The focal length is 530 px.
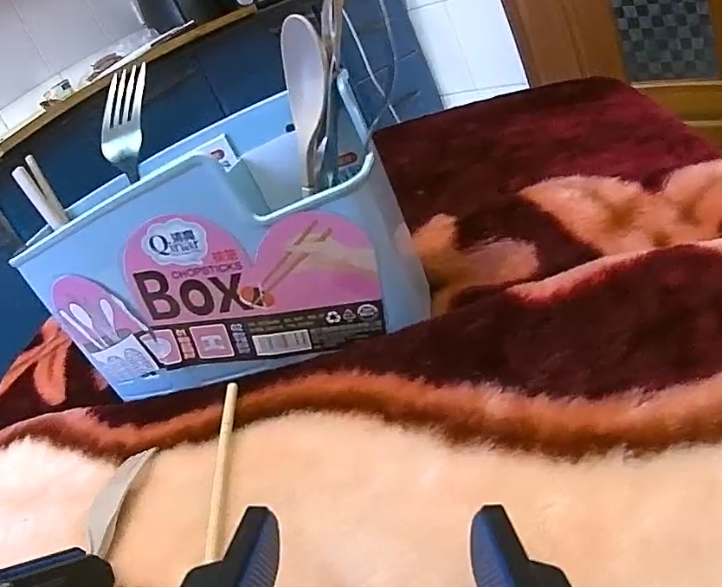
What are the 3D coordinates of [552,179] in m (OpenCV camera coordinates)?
(0.108, -0.068, 0.287)

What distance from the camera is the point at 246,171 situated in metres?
0.26

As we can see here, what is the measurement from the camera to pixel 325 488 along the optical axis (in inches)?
6.66

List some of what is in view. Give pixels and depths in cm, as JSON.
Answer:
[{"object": "blanket", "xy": [629, 476], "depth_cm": 12.8}]

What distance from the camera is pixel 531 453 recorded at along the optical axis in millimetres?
149

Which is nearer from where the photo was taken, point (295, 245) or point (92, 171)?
point (295, 245)

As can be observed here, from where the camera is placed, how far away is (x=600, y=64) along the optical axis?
1.18 meters

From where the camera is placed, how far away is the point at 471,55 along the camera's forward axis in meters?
1.44

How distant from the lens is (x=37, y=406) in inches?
14.05

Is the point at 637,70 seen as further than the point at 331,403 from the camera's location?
Yes

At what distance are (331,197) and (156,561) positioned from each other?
0.15m

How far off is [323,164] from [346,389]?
0.10 m

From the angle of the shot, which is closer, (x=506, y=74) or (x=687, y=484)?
(x=687, y=484)

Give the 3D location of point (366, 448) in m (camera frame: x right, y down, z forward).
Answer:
(0.002, 0.053, 0.178)

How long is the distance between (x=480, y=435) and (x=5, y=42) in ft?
4.76

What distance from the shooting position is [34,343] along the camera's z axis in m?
0.44

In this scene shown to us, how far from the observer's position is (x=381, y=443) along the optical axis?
0.18 meters

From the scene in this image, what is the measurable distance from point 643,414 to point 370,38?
4.515 ft
